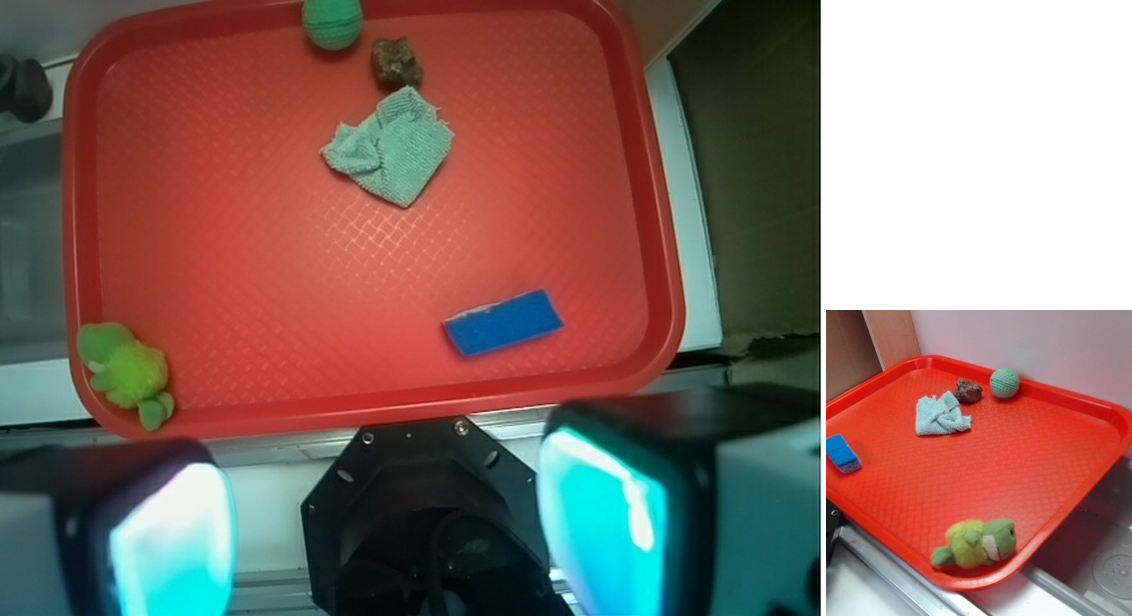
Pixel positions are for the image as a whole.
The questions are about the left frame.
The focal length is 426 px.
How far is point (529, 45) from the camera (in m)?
0.30
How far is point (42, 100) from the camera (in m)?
0.28
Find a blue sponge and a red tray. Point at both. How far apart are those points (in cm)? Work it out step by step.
Blue sponge: at (503, 323), depth ≈ 25.9 cm
Red tray: at (232, 232), depth ≈ 27.9 cm
Difference in the image plane ≈ 18.4 cm
Depth difference = 27.9 - 25.9 = 2.0 cm
Total distance = √(difference in the image plane² + depth difference²) = √(18.4² + 2.0²) = 18.5 cm
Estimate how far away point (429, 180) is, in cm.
28.1
